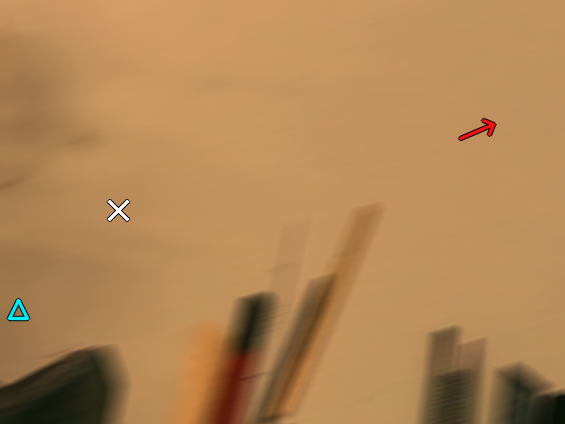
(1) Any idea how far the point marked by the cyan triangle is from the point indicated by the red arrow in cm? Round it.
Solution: 33 centimeters
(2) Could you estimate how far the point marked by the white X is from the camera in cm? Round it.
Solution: 51 centimeters
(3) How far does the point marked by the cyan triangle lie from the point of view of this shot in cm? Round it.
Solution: 47 centimeters
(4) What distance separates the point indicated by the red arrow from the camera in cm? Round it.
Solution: 53 centimeters
